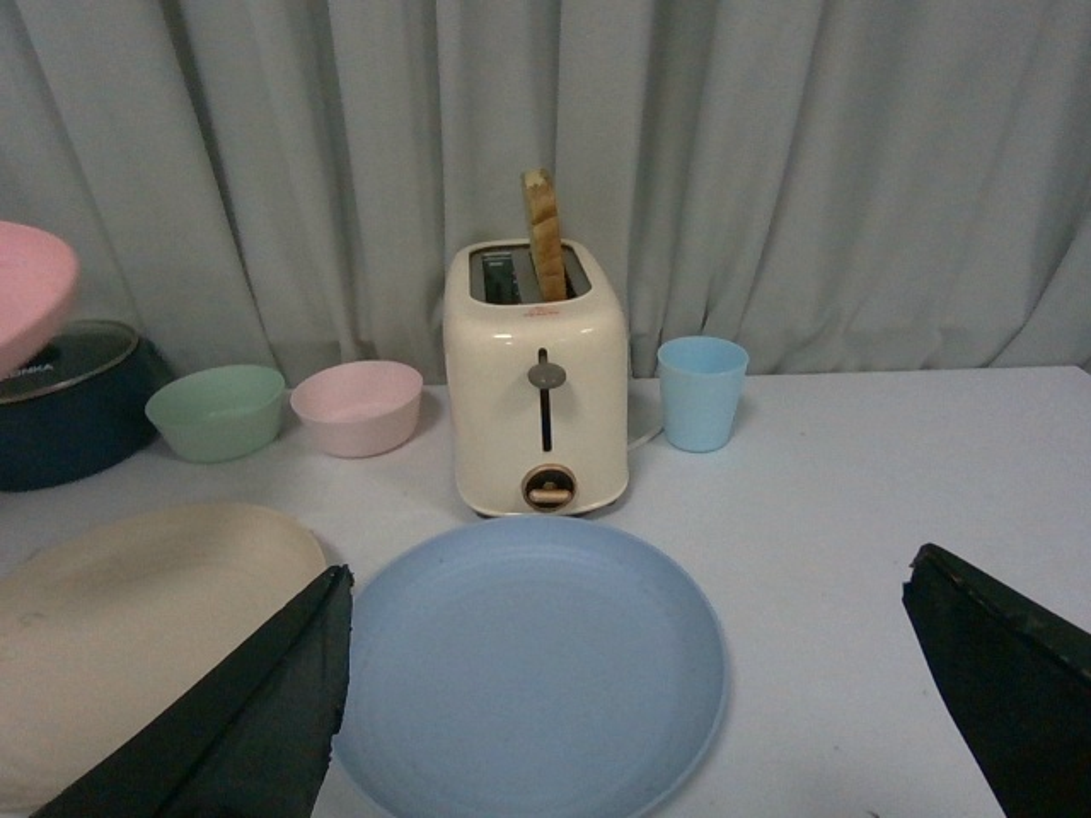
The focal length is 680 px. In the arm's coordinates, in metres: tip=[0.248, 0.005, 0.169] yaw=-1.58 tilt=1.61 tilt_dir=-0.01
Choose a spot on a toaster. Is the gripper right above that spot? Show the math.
Toaster: pixel (536, 367)
Where the gripper would land: below the picture
Offset right in the picture ≈ -0.019 m
Offset up in the picture ≈ 0.320 m
Picture right, in the arm's axes = (cos(yaw), sin(yaw)) = (cos(-1.58), sin(-1.58)) = (-0.009, -1.000)
Picture up, in the arm's axes = (-sin(yaw), cos(yaw)) = (1.000, -0.009)
Move = offset right × picture right + offset up × picture up = -0.019 × (-0.009, -1.000) + 0.320 × (1.000, -0.009) = (0.320, 0.016) m
New position = tip + move = (0.248, 0.005) + (0.320, 0.016) = (0.568, 0.021) m
Distance to move = √(0.320² + 0.016²) = 0.320 m
Lined up (within 0.02 m)? 0.320 ≥ 0.02, so no
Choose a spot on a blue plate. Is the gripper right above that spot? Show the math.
Blue plate: pixel (539, 665)
Where the gripper would land: below the picture
Offset right in the picture ≈ -0.020 m
Offset up in the picture ≈ 0.203 m
Picture right, in the arm's axes = (cos(yaw), sin(yaw)) = (cos(-1.58), sin(-1.58)) = (-0.009, -1.000)
Picture up, in the arm's axes = (-sin(yaw), cos(yaw)) = (1.000, -0.009)
Move = offset right × picture right + offset up × picture up = -0.020 × (-0.009, -1.000) + 0.203 × (1.000, -0.009) = (0.203, 0.018) m
New position = tip + move = (0.248, 0.005) + (0.203, 0.018) = (0.451, 0.023) m
Distance to move = √(0.203² + 0.018²) = 0.204 m
Lined up (within 0.02 m)? 0.204 ≥ 0.02, so no
